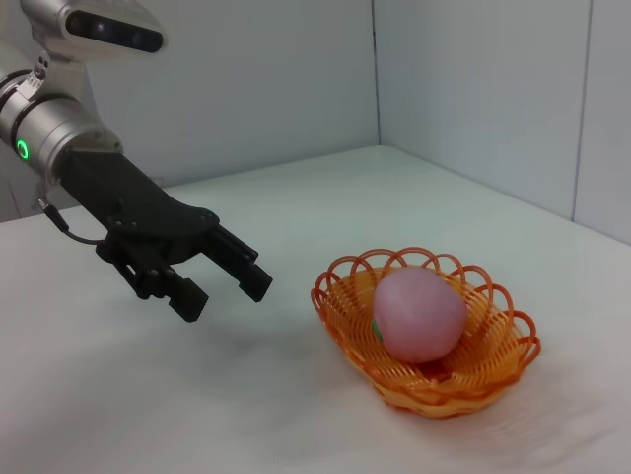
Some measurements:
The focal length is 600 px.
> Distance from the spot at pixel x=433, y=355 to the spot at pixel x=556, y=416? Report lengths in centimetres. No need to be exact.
Approx. 8 centimetres
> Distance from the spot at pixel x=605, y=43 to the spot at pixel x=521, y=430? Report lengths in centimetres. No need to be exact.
Approx. 33 centimetres
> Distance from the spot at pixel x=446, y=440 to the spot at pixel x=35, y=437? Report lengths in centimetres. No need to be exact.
Approx. 25 centimetres
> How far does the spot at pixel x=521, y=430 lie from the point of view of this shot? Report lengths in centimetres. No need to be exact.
Approx. 35 centimetres
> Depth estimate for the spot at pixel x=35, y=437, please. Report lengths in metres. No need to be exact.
Approx. 0.38 metres
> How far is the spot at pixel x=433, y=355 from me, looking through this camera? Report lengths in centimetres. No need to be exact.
Approx. 39 centimetres
